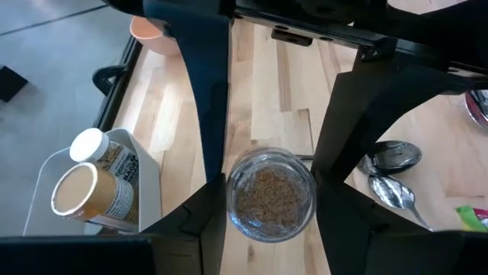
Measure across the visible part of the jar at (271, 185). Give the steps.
Actual span: about 3.8 cm
Endpoints: (271, 147), (271, 242)
Span in the image = 242 - 147 = 95 px
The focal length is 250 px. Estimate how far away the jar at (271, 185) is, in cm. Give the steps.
Distance from the camera = focal length * actual span / span in the image = 250 * 3.8 / 95 = 10.0 cm
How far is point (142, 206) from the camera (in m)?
0.30
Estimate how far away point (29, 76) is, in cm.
256.1
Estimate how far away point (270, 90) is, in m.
0.40
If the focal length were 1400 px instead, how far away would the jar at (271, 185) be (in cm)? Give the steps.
Distance from the camera = focal length * actual span / span in the image = 1400 * 3.8 / 95 = 56.0 cm
